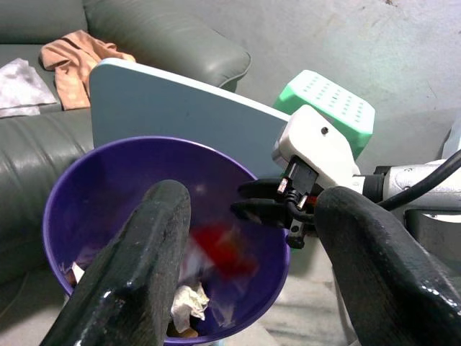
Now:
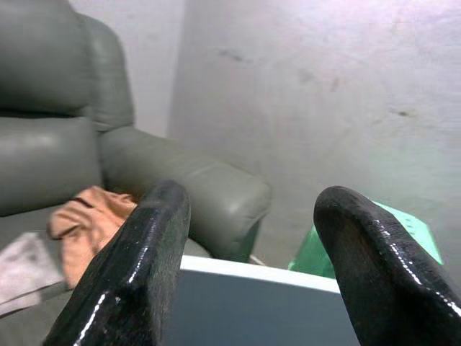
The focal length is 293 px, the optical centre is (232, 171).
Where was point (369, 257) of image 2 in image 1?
on the gripper
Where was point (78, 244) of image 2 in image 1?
[69, 77]
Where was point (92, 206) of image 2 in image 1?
[80, 48]
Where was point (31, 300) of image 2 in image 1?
[32, 111]
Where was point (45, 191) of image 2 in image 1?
[31, 26]
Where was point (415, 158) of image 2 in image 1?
[385, 50]
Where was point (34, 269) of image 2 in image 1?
[32, 89]
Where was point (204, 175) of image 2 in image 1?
[189, 35]
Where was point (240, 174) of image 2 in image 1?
[223, 41]
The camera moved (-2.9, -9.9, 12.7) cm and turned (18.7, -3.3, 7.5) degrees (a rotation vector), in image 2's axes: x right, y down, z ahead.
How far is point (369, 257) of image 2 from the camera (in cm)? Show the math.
In image 1: it moves with the camera, so can't triangulate
Depth ≈ 6.9 cm
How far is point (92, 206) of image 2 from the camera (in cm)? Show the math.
In image 1: (80, 48)
Lens distortion: small
Corrected for the turn = (80, 48) rotated by (-18.7, 3.3, -7.5) degrees = (103, 169)
Parallax in y = 169 - 206 = -37 px
Pixels from centre = 169 - 171 = -2 px
Depth = (focal length · move down - pixels from centre · move ahead) / parallax = (293 · (-9.9) - (-2) · 12.7) / (-37) = (-2900.7 - (-25.4)) / (-37) = -2875.3 / (-37) = 77.7 cm
